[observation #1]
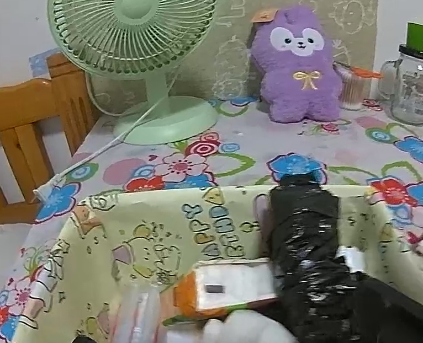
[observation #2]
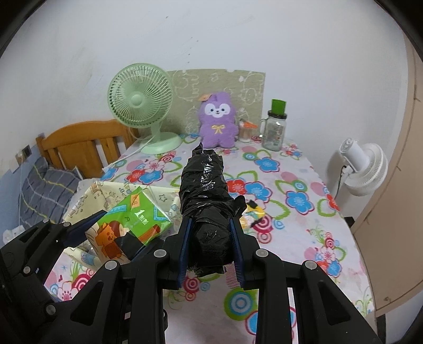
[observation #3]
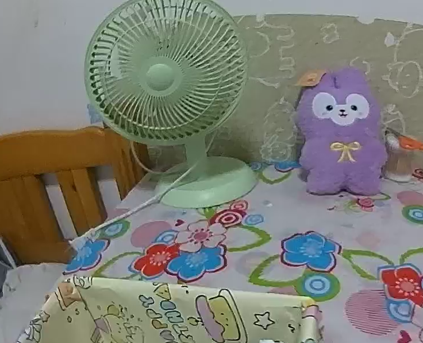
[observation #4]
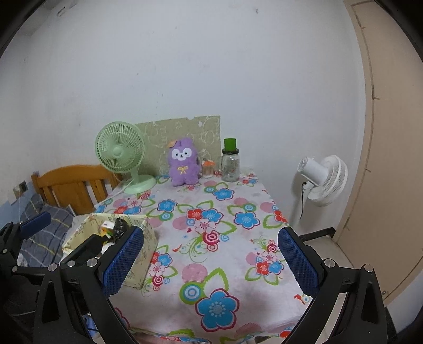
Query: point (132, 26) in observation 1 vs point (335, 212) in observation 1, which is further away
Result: Point (132, 26) in observation 1, I'd say.
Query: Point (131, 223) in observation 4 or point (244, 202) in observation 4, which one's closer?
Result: Point (131, 223) in observation 4 is closer to the camera.
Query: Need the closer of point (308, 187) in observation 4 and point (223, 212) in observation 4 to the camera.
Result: Point (223, 212) in observation 4 is closer to the camera.
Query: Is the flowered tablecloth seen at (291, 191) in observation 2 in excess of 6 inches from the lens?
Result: Yes.
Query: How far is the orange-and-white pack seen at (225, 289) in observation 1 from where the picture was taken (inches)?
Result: 6.2 inches or so.
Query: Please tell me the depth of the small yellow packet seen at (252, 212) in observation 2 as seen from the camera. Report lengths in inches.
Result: Estimated at 12.1 inches.
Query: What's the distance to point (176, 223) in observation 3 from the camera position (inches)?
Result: I'd say 19.9 inches.
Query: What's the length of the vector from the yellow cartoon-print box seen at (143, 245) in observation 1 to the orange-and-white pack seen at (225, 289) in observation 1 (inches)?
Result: Just about 3.3 inches.
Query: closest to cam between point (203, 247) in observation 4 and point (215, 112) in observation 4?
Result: Point (203, 247) in observation 4 is closest.
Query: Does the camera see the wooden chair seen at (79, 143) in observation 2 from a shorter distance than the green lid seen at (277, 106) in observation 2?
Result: No.
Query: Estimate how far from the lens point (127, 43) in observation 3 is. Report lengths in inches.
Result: I'd estimate 16.8 inches.
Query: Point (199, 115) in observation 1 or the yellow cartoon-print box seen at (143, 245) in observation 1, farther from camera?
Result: Point (199, 115) in observation 1 is further away.
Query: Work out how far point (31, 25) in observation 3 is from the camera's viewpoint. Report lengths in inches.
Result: It's roughly 26.4 inches from the lens.
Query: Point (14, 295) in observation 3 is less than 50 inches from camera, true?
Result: Yes.
